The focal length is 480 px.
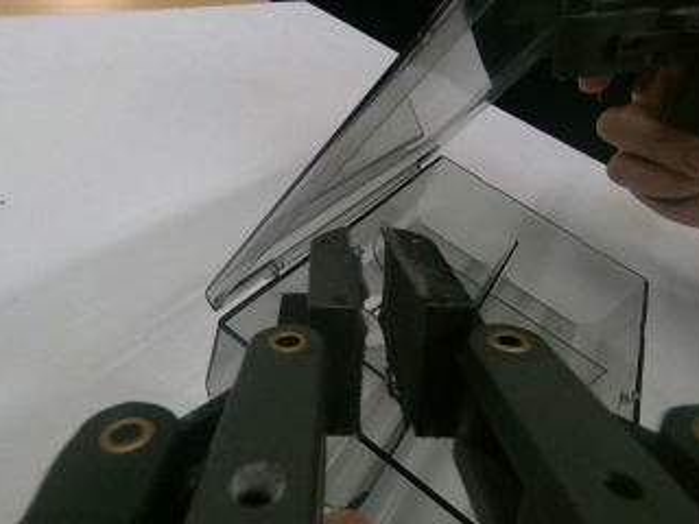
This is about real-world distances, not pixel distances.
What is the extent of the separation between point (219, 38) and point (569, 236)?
328mm

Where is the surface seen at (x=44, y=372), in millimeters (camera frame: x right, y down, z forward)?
(-100, 36, 149)

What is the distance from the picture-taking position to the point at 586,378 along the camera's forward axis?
225 mm

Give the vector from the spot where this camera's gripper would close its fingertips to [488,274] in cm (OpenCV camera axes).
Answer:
(7.7, 0.5, 16.7)

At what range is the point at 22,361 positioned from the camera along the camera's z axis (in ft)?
0.488

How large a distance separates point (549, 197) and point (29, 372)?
1.234 ft

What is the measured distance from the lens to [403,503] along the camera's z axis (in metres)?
0.126

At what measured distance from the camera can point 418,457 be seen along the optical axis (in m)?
0.175

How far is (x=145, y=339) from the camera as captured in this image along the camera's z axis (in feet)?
0.561

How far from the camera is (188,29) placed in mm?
398

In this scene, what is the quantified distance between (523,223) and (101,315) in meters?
0.208

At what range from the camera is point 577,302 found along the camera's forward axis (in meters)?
0.263

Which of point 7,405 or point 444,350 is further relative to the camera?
point 7,405

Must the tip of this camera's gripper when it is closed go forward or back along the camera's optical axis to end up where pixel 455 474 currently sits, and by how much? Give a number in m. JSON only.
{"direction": "forward", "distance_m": 0.063}

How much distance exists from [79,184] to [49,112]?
0.217 feet

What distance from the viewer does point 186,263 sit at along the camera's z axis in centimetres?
20.5

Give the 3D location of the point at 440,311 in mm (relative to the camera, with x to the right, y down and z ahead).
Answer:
(14, 8, 74)

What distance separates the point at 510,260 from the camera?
0.897ft

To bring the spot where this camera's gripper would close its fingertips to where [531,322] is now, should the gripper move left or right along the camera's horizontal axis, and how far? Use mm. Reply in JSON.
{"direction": "right", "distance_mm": 94}

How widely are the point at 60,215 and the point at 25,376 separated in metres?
0.082

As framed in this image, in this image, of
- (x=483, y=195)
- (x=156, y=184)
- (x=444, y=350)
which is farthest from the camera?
(x=483, y=195)

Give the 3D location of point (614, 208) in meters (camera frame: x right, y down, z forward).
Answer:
(0.230, -0.047, 0.427)

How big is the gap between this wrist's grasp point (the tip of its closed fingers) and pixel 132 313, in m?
0.109

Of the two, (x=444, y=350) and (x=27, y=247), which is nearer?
(x=444, y=350)

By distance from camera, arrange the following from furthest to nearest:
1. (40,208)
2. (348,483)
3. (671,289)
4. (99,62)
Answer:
(671,289)
(99,62)
(40,208)
(348,483)

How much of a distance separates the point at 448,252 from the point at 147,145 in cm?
18.2

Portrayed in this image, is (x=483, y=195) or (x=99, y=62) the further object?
(x=99, y=62)
